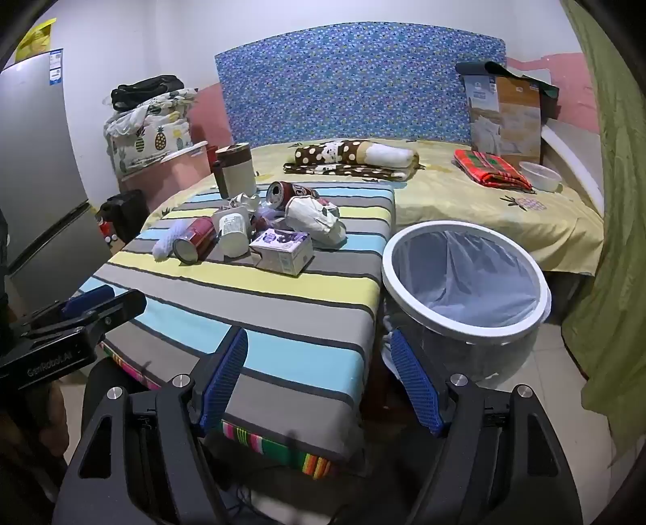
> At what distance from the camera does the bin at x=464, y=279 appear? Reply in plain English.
The distance between the lens and the bin at x=464, y=279 is 38.6 cm.
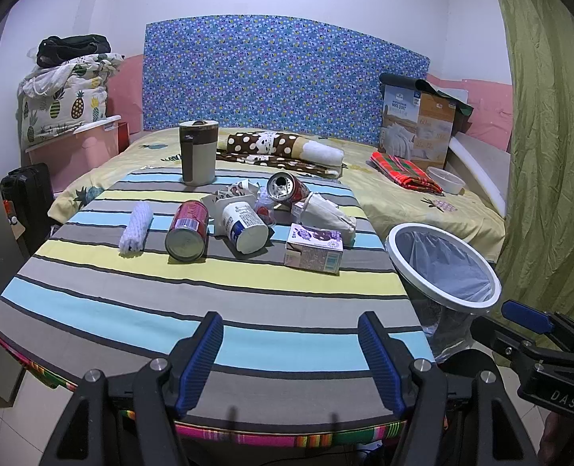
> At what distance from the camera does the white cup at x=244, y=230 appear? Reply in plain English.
The distance between the lens and the white cup at x=244, y=230 is 29.1 cm.
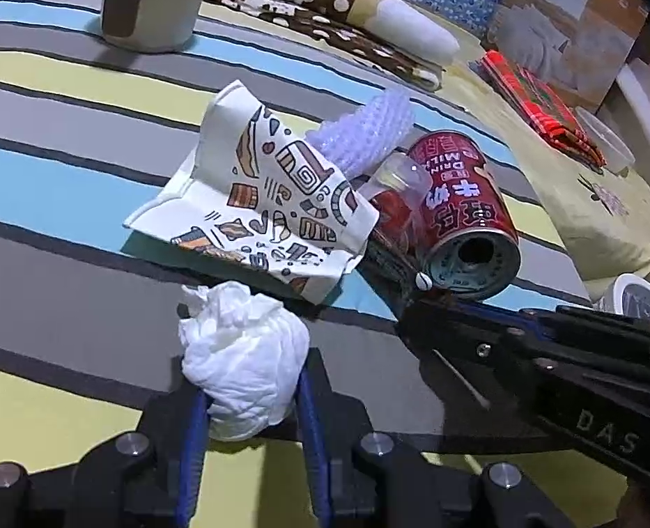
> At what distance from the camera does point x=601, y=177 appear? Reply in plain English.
The distance between the lens and point x=601, y=177 is 84.9 cm.
